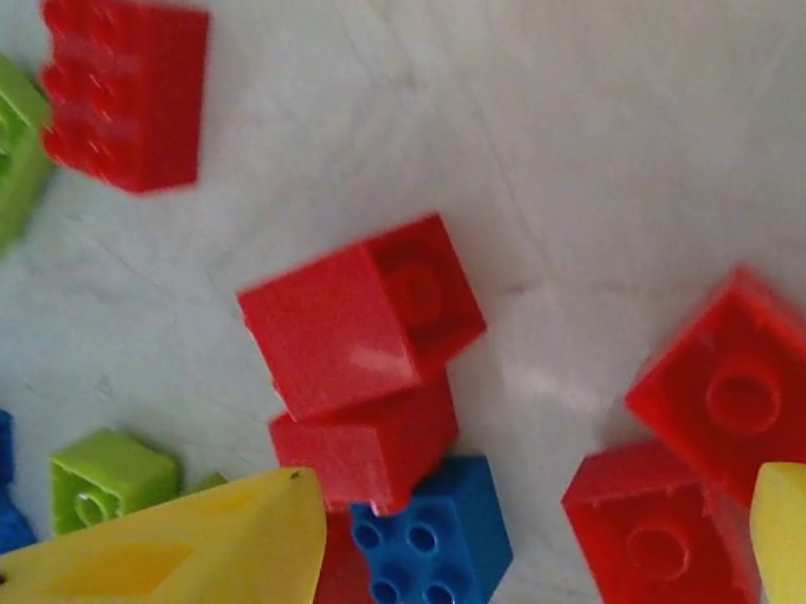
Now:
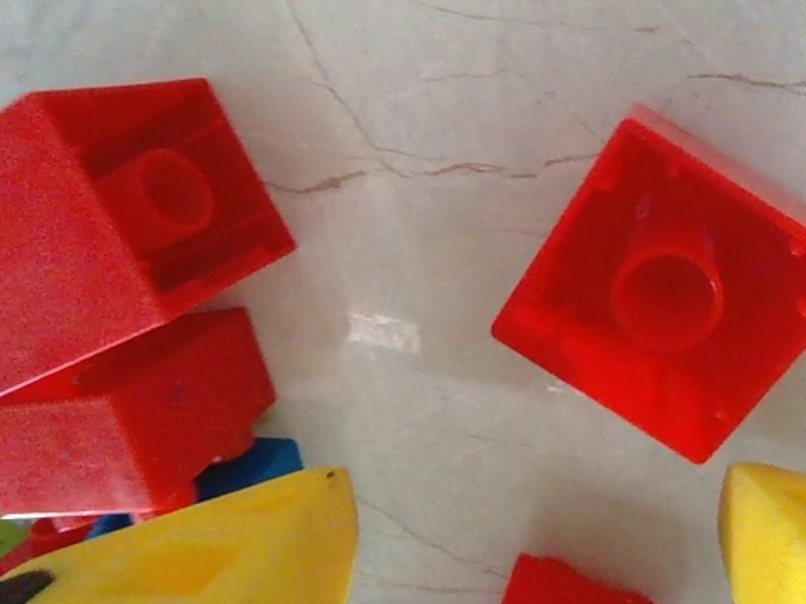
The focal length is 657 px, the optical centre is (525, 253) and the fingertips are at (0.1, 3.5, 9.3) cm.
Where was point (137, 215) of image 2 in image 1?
[404, 310]
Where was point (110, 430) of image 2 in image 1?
[371, 447]
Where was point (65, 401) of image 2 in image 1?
[346, 427]
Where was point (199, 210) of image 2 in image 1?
[434, 304]
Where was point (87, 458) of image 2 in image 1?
[355, 465]
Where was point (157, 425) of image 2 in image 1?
[397, 446]
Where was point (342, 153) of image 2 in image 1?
[527, 269]
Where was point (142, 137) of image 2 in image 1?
[404, 253]
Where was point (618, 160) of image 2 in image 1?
[722, 313]
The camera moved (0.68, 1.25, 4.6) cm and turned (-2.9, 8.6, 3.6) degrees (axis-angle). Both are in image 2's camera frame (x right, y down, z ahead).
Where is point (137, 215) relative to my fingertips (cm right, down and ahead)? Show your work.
Match in image 1: (404, 310)
Lens distortion: small
With the camera's turn undone = (404, 310) rotated by (2.9, -8.6, -3.6) degrees = (302, 289)
Shift in x = 302 - 137 = 165 px
Pixels from centre = 302 - 525 = -223 px
Depth = (focal length * move right - pixels from centre * move ahead) / shift = (657 * 0.68 - (-223) * 4.6) / 165 = (446.76 - (-1025.8)) / 165 = 1472.56 / 165 = 8.9 cm
Right of the camera = (x - centre x) * depth / focal length = (137 - 525) * 8.9 / 657 = -5.3 cm
Down from the camera = (y - centre y) * depth / focal length = (215 - 253) * 8.9 / 657 = -0.5 cm
Offset = (right, down, depth) - fingertips = (-5.3, -0.5, 8.9) - (0.1, 3.5, 9.3) = (-5.4, -4.0, -0.4) cm
Would closing now pinch that exact spot? no
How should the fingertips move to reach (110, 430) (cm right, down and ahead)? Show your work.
Match in image 1: (371, 447)
Lens distortion: small
With the camera's turn undone = (371, 447) rotated by (2.9, -8.6, -3.6) degrees = (278, 432)
Shift in x = 278 - 110 = 168 px
Pixels from centre = 278 - 525 = -247 px
Depth = (focal length * move right - pixels from centre * move ahead) / shift = (657 * 0.68 - (-247) * 4.6) / 168 = (446.76 - (-1136.2)) / 168 = 1582.96 / 168 = 9.4 cm
Right of the camera = (x - centre x) * depth / focal length = (110 - 525) * 9.4 / 657 = -5.9 cm
Down from the camera = (y - centre y) * depth / focal length = (430 - 253) * 9.4 / 657 = 2.5 cm
Offset = (right, down, depth) - fingertips = (-5.9, 2.5, 9.4) - (0.1, 3.5, 9.3) = (-6.0, -1.0, 0.1) cm
Would closing now pinch that exact spot? no
